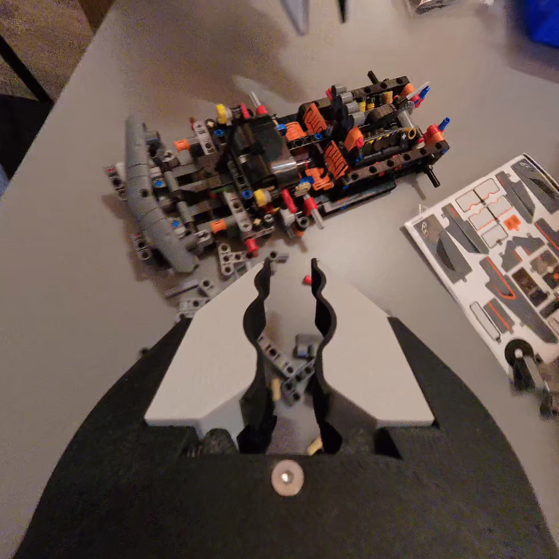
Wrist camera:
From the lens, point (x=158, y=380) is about 7 centimeters away.
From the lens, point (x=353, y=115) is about 18 centimeters away.
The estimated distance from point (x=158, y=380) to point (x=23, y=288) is 17 centimeters.
